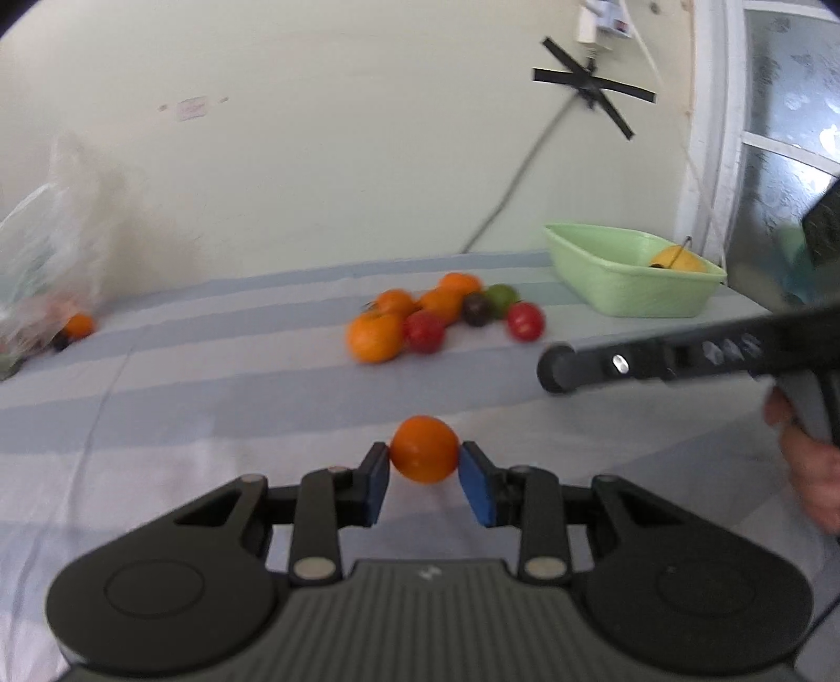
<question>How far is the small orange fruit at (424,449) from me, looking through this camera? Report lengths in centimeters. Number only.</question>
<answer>14.4</answer>
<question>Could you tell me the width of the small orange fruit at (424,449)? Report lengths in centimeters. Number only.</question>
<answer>2.7</answer>
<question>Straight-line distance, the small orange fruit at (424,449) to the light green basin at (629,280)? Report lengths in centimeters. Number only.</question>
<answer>24.7</answer>
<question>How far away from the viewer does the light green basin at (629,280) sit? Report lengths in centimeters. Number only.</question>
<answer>29.4</answer>
